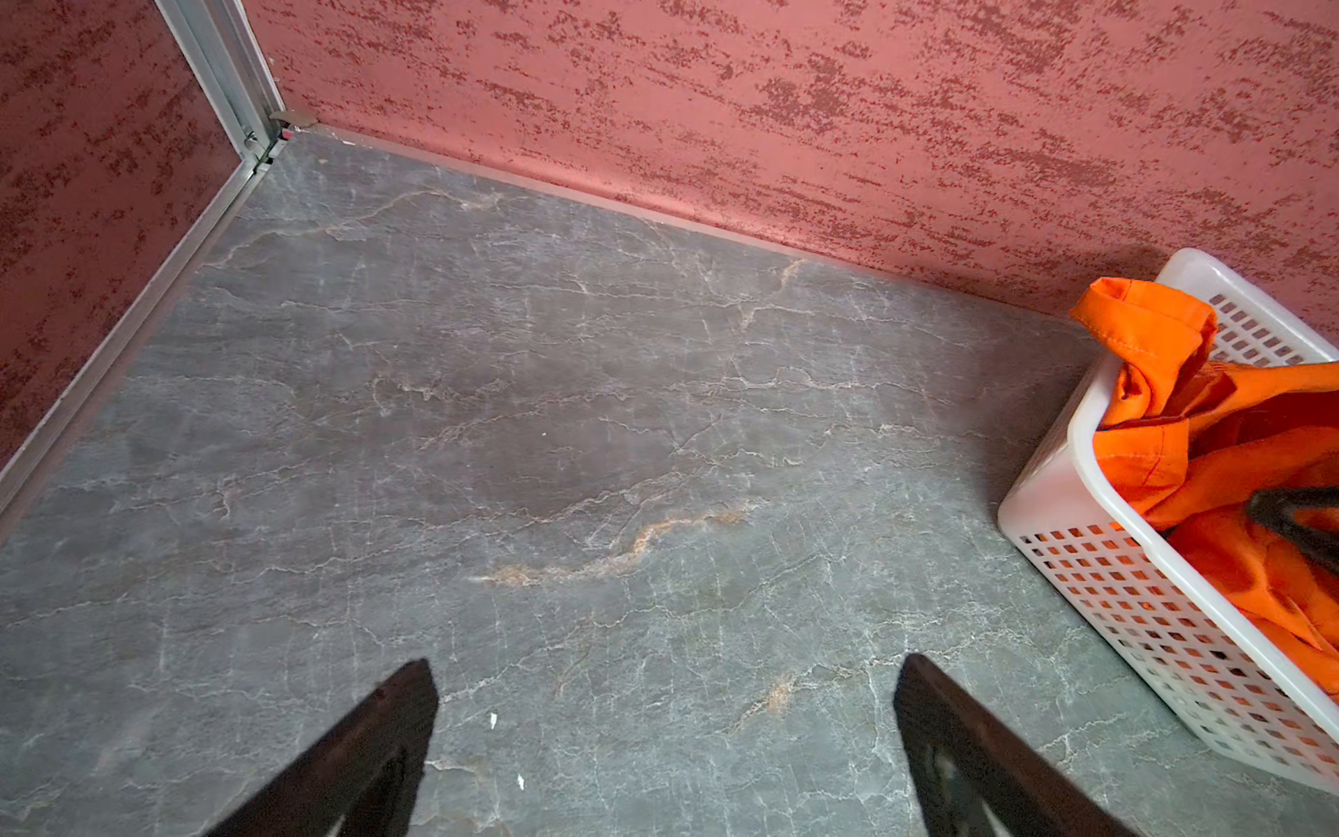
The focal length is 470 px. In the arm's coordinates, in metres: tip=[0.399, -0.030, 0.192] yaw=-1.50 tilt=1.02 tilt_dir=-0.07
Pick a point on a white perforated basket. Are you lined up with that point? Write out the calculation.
White perforated basket: pixel (1127, 568)
Going straight down, the gripper lands at: (578, 706)
Offset right in the picture ≈ 0.305 m
Offset up in the picture ≈ 0.063 m
Picture right, in the arm's axes = (cos(yaw), sin(yaw)) = (cos(-1.50), sin(-1.50)) = (0.071, -0.997)
Picture up, in the arm's axes = (-sin(yaw), cos(yaw)) = (0.997, 0.071)
Move = offset right · picture right + offset up · picture up = 0.305 · (0.071, -0.997) + 0.063 · (0.997, 0.071) = (0.084, -0.300) m
Goal = tip + move = (0.399, -0.030) + (0.084, -0.300) = (0.483, -0.330) m
Length of the move = √(0.084² + (-0.300)²) = 0.312 m
Lined up (within 0.02 m)? 0.312 ≥ 0.02, so no
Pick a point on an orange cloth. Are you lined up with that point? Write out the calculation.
Orange cloth: pixel (1211, 431)
Going straight down, the gripper lands at: (578, 706)
Offset right in the picture ≈ 0.392 m
Offset up in the picture ≈ 0.144 m
Picture right, in the arm's axes = (cos(yaw), sin(yaw)) = (cos(-1.50), sin(-1.50)) = (0.071, -0.997)
Picture up, in the arm's axes = (-sin(yaw), cos(yaw)) = (0.997, 0.071)
Move = offset right · picture right + offset up · picture up = 0.392 · (0.071, -0.997) + 0.144 · (0.997, 0.071) = (0.171, -0.381) m
Goal = tip + move = (0.399, -0.030) + (0.171, -0.381) = (0.570, -0.411) m
Length of the move = √(0.171² + (-0.381)²) = 0.418 m
Lined up (within 0.02 m)? 0.418 ≥ 0.02, so no
